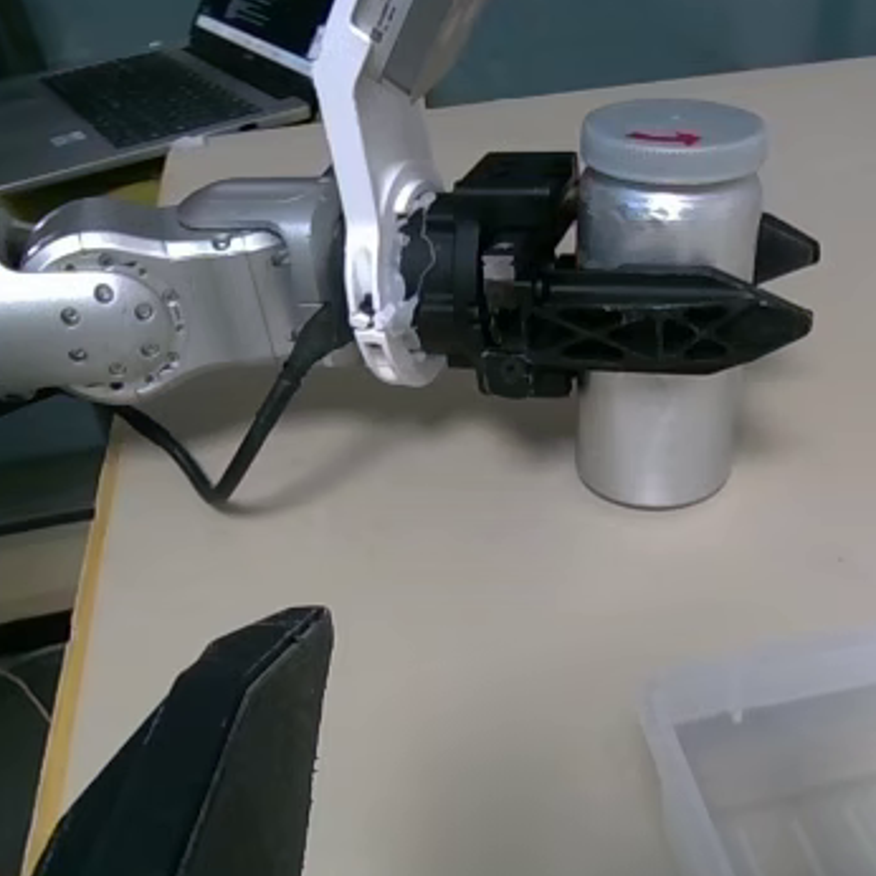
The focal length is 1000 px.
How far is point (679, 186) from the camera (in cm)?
27.3
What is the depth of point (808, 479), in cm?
33.8
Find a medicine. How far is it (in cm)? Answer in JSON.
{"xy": [669, 181], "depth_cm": 27.3}
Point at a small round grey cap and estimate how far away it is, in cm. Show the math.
Pixel: (641, 140)
Edges: (581, 141), (765, 141)
Size in the image = 765 - 581 = 184 px
Physical size ≈ 5.1 cm
Distance = focal length · physical size / size in the image = 1000 · 5.1 / 184 = 27.7 cm
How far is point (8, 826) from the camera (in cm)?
119.0
